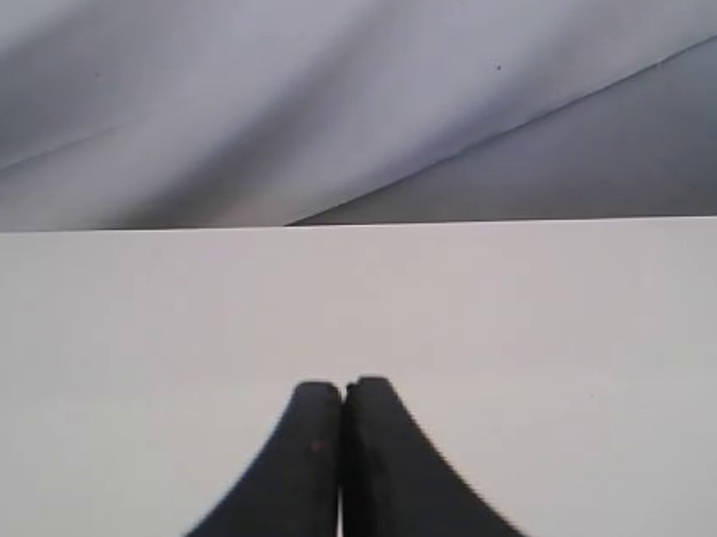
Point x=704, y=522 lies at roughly 397 mm from the camera.
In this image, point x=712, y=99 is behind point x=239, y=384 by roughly 415 mm.
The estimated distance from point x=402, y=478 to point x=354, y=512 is 15 mm.
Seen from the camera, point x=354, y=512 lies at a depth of 100 mm.
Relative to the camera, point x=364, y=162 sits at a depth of 924 mm.
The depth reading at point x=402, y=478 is 88 mm.
